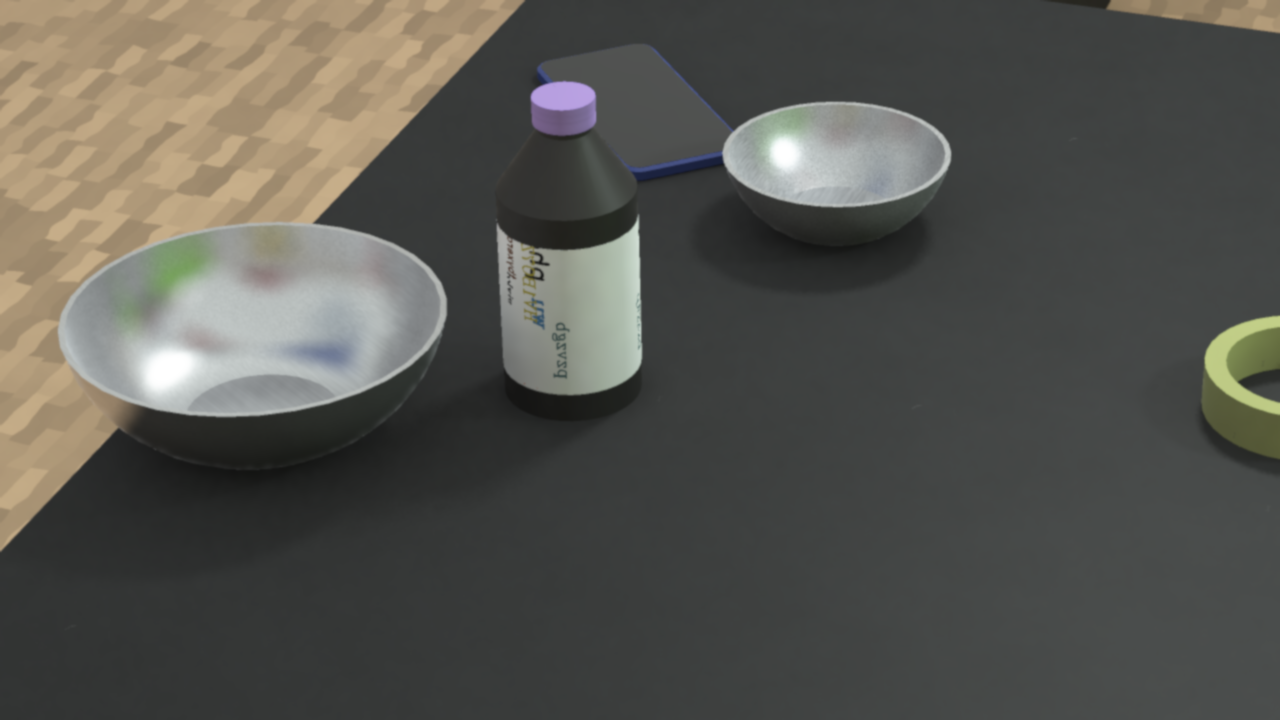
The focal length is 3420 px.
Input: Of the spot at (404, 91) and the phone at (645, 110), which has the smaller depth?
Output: the phone at (645, 110)
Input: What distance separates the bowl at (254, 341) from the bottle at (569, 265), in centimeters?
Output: roughly 19 centimetres
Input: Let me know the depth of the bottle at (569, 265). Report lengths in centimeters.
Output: roughly 161 centimetres
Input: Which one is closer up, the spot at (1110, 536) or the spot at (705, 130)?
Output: the spot at (1110, 536)
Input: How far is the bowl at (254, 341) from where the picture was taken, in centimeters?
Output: roughly 170 centimetres
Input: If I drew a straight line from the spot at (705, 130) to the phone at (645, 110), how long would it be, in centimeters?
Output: roughly 4 centimetres
